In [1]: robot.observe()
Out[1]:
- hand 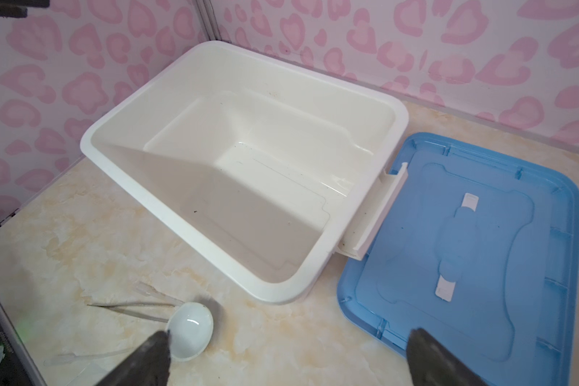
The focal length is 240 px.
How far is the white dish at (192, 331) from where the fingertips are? 29.6 centimeters
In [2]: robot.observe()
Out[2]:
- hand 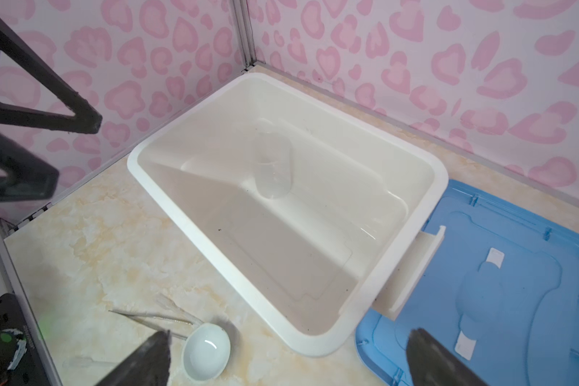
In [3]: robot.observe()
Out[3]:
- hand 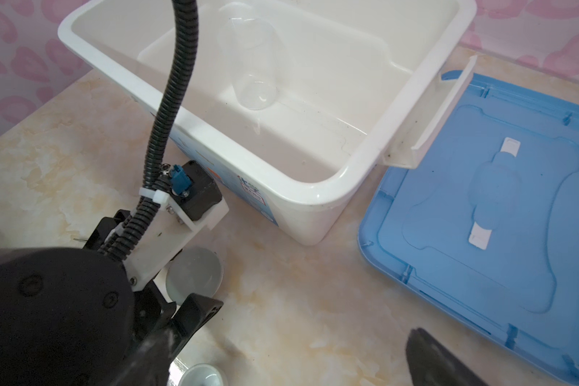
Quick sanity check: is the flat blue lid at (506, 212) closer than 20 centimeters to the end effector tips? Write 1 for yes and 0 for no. 0
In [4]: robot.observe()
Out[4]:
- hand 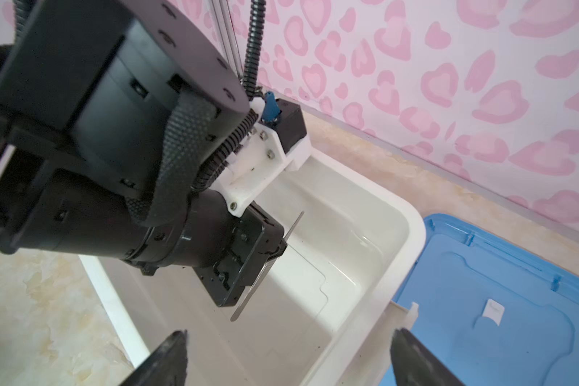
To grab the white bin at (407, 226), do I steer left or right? Right
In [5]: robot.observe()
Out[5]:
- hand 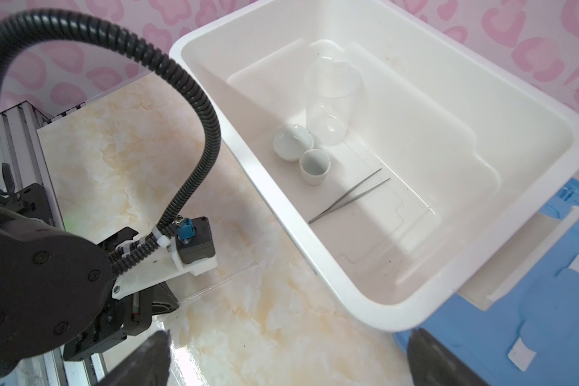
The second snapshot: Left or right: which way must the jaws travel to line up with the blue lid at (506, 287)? Right
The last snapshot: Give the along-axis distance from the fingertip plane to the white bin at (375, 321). 3.3 centimeters
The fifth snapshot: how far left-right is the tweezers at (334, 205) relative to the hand 7.1 centimeters right
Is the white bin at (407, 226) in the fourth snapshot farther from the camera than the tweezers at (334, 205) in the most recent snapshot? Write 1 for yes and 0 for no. 0
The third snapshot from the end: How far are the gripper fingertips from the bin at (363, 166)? 9.5 centimeters
